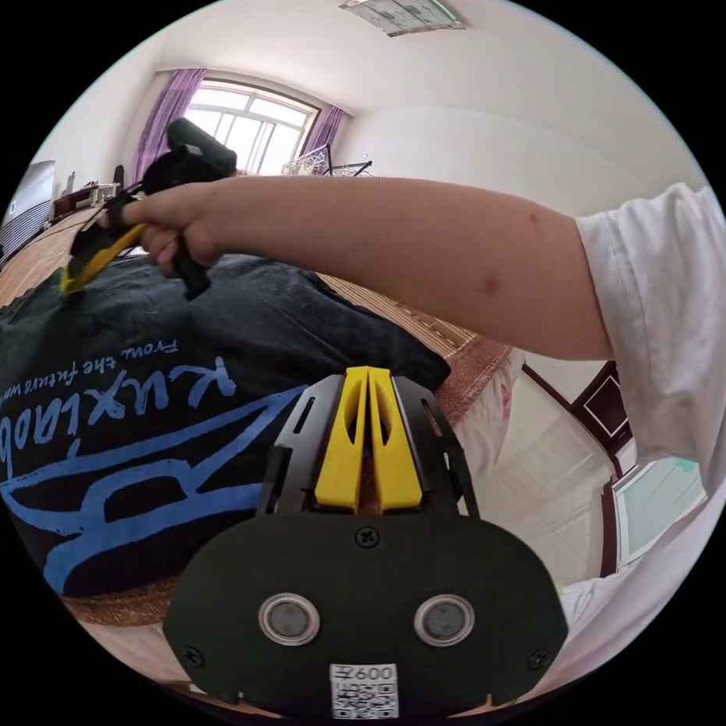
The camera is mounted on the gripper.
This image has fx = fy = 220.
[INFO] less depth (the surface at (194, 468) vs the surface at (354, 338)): The surface at (194, 468).
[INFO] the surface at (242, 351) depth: 0.21 meters.
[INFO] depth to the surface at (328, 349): 0.26 meters.
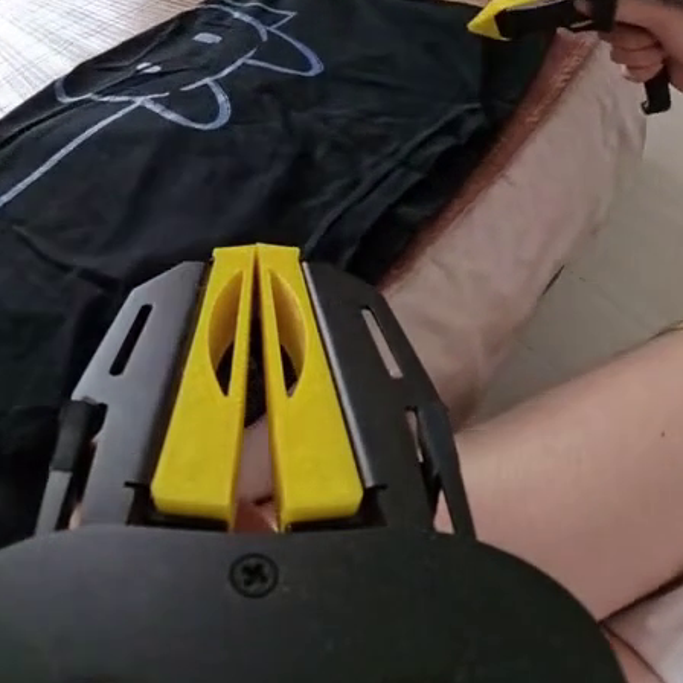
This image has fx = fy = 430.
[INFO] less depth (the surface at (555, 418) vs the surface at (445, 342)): The surface at (555, 418).
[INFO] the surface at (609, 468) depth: 0.27 meters.
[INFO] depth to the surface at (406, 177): 0.35 meters.
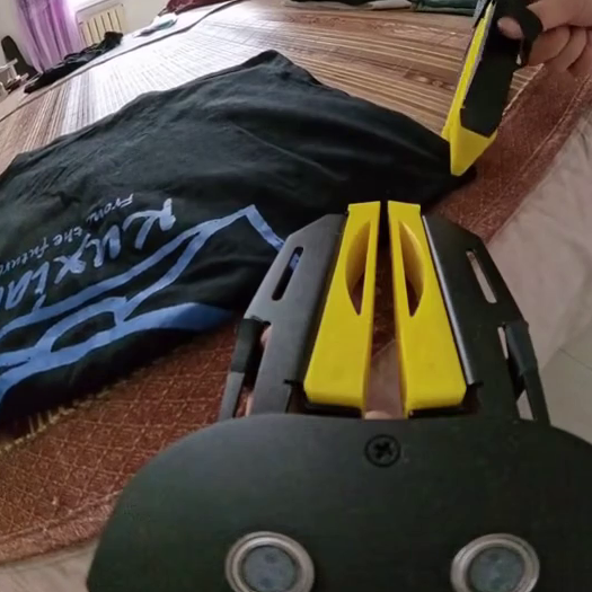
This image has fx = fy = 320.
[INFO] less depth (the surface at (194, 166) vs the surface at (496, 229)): The surface at (496, 229).
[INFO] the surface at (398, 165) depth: 0.24 meters.
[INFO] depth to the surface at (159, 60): 0.72 meters.
